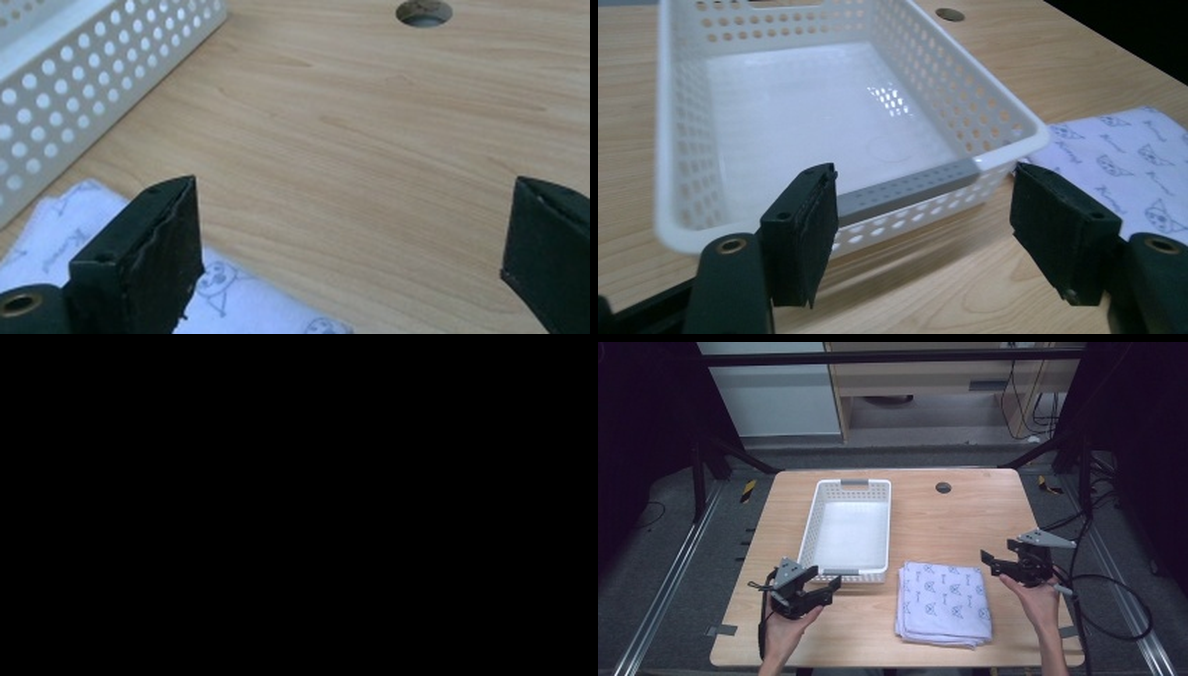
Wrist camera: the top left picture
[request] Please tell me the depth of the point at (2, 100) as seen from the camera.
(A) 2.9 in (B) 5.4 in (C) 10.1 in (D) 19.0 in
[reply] C
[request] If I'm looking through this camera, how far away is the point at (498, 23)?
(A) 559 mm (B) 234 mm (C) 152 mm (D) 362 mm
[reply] D
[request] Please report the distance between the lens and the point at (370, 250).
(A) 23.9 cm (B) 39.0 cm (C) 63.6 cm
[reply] A
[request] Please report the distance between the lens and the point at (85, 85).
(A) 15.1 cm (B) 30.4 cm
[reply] B
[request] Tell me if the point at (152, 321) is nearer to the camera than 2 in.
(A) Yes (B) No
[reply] B
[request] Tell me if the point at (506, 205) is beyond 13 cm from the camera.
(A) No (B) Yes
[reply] B
